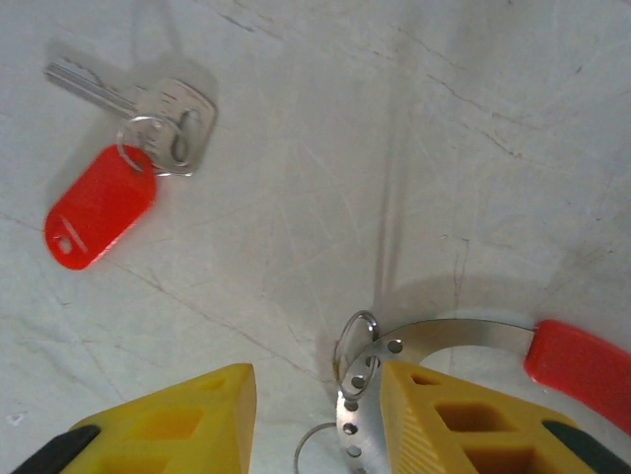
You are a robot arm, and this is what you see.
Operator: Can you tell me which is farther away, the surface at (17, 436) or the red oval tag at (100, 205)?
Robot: The surface at (17, 436)
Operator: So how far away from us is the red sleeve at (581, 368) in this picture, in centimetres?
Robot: 9.8cm
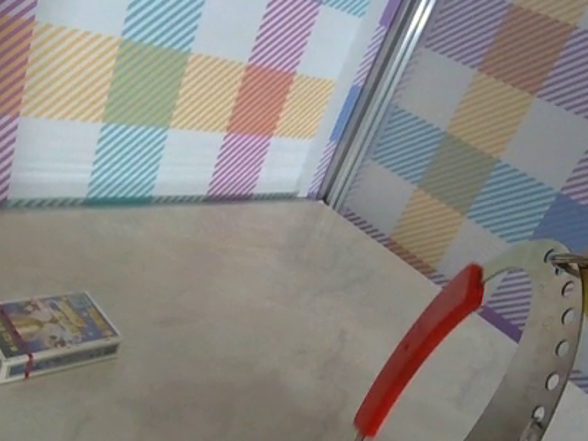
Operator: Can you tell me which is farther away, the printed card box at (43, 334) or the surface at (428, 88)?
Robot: The surface at (428, 88)
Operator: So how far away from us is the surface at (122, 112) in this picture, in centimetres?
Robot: 60.9cm
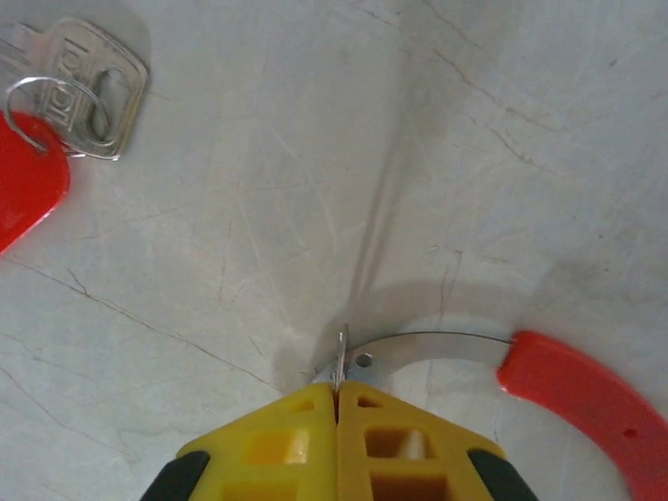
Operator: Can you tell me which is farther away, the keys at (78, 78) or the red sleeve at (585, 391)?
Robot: The red sleeve
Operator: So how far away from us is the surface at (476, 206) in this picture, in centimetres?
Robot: 8.8cm
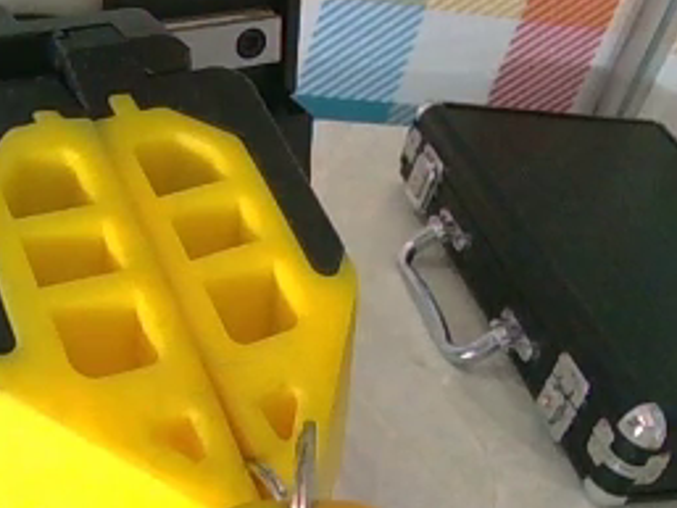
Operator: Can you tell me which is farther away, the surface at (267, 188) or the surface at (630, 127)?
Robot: The surface at (630, 127)
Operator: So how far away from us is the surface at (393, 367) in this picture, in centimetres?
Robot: 57.4cm
